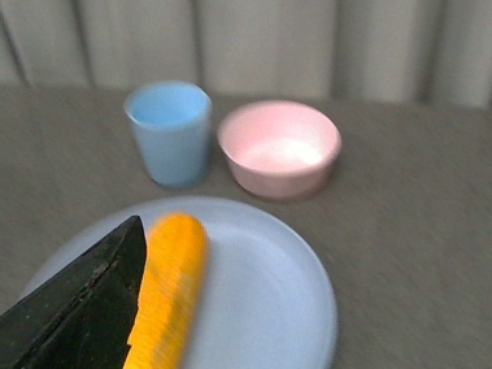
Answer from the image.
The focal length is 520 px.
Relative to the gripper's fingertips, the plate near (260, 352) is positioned 41 millimeters to the left, 265 millimeters down and 158 millimeters forward.
